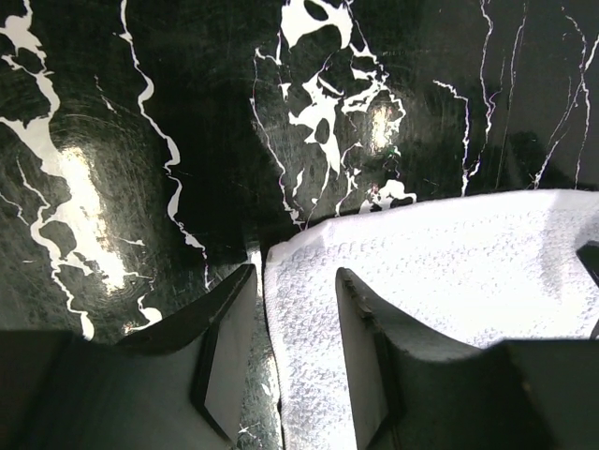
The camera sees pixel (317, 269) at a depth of 6.7 inches.
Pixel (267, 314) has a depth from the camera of 6.8 inches.
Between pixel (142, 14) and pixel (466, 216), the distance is 6.5 inches.
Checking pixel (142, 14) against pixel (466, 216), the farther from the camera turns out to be pixel (466, 216).
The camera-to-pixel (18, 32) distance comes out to 4.2 inches.
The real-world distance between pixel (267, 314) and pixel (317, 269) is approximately 1.3 inches.
